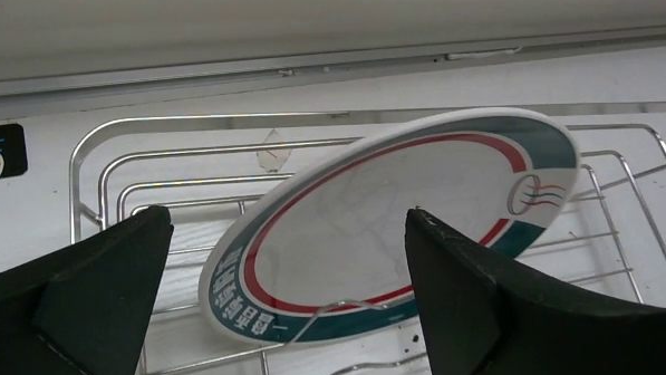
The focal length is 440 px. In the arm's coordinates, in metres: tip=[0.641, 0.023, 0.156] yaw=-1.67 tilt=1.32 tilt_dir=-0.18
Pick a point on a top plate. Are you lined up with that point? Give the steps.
Top plate: pixel (317, 243)
Where the gripper would land if lowered straight down: (271, 233)
Gap right in the picture ≈ 0.029 m
Gap up in the picture ≈ 0.005 m (measured parallel to the ground, though from here the point appears below the landing spot)
Picture right, in the arm's axes = (cos(yaw), sin(yaw)) = (cos(-1.67), sin(-1.67)) = (-0.099, -0.995)
Picture up, in the arm's axes = (-sin(yaw), cos(yaw)) = (0.995, -0.099)
Move = gap right × picture right + gap up × picture up = 0.029 × (-0.099, -0.995) + 0.005 × (0.995, -0.099) = (0.002, -0.029) m
Goal = tip + move = (0.641, 0.023) + (0.002, -0.029) = (0.643, -0.006) m
Distance to move = √(0.002² + (-0.029)²) = 0.029 m
Lined up (within 0.02 m)? 0.029 ≥ 0.02, so no
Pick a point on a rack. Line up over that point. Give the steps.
Rack: pixel (595, 198)
Where the gripper would land if lowered straight down: (271, 233)
Gap right in the picture ≈ 0.323 m
Gap up in the picture ≈ 0.090 m
Picture right, in the arm's axes = (cos(yaw), sin(yaw)) = (cos(-1.67), sin(-1.67)) = (-0.099, -0.995)
Picture up, in the arm's axes = (-sin(yaw), cos(yaw)) = (0.995, -0.099)
Move = gap right × picture right + gap up × picture up = 0.323 × (-0.099, -0.995) + 0.090 × (0.995, -0.099) = (0.058, -0.330) m
Goal = tip + move = (0.641, 0.023) + (0.058, -0.330) = (0.699, -0.307) m
Distance to move = √(0.058² + (-0.330)²) = 0.335 m
Lined up before the move (within 0.02 m)? 0.335 ≥ 0.02, so no
